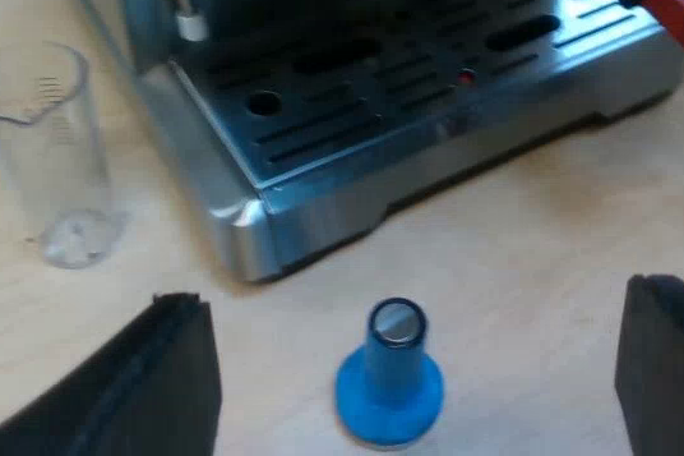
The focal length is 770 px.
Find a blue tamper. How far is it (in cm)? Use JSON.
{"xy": [388, 382], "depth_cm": 32.4}
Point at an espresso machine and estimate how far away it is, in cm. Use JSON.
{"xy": [342, 27], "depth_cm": 46.6}
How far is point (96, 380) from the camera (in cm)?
8.9
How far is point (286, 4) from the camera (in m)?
0.457
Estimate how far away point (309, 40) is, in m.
0.455
